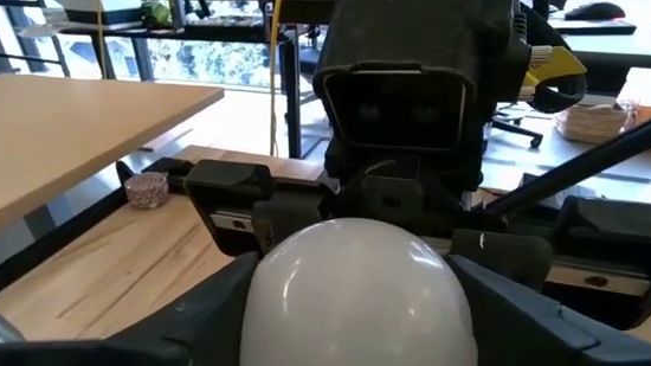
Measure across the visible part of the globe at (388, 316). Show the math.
Real span ≈ 5.2 cm
Opposite edges: (244, 316), (470, 316)
Apparent span = 470 - 244 = 226 px
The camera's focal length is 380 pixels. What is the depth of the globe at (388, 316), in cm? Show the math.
Depth = focal length · real span / apparent span = 380 · 5.2 / 226 = 8.7 cm
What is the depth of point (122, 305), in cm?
42.2
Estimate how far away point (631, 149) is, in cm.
38.4
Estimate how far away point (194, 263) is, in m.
0.482
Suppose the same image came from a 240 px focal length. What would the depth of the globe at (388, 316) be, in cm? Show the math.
Depth = focal length · real span / apparent span = 240 · 5.2 / 226 = 5.5 cm
